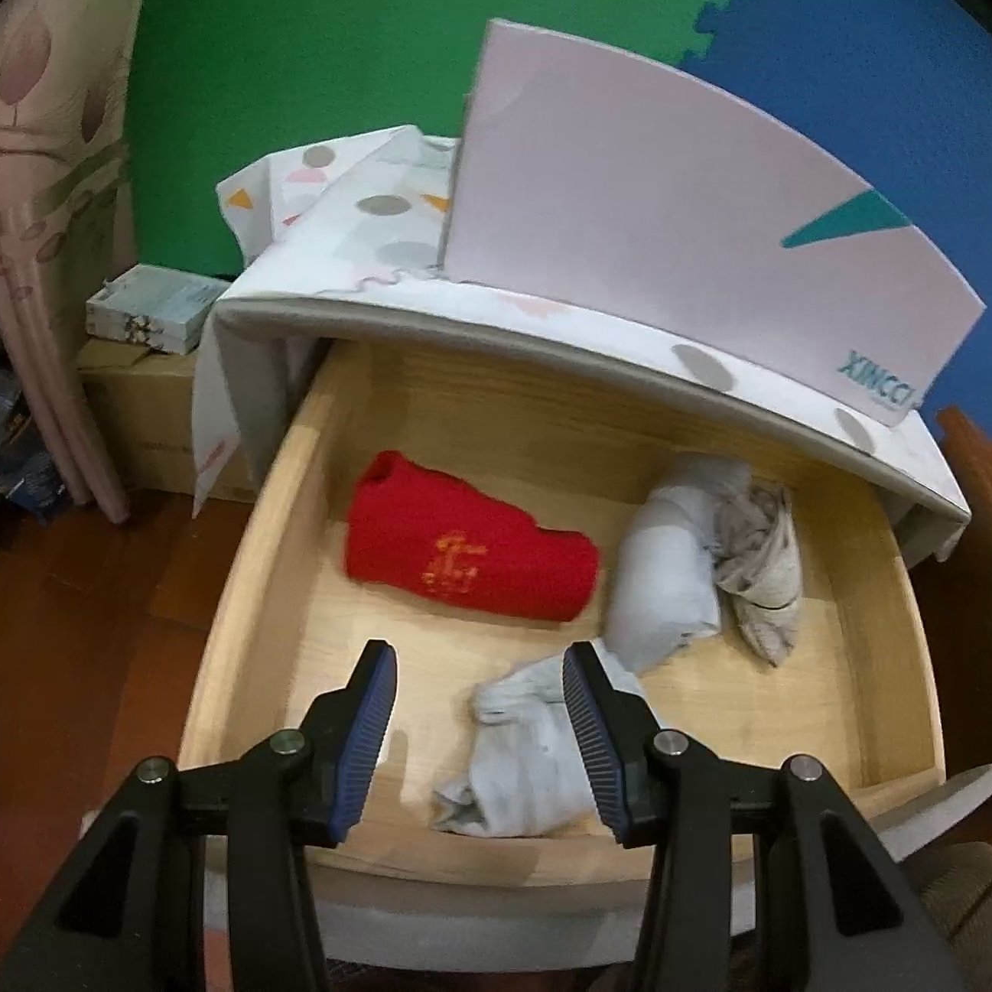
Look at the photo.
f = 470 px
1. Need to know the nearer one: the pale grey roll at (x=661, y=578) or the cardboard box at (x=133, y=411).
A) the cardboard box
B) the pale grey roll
B
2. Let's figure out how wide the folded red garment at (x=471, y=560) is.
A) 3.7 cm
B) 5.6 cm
B
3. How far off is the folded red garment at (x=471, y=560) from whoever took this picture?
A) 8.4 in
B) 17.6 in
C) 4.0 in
A
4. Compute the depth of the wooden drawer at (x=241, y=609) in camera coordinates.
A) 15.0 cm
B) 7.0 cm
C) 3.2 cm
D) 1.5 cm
A
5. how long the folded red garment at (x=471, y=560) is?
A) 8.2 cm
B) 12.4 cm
B
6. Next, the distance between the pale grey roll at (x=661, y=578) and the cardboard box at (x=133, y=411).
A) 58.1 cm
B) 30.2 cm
A
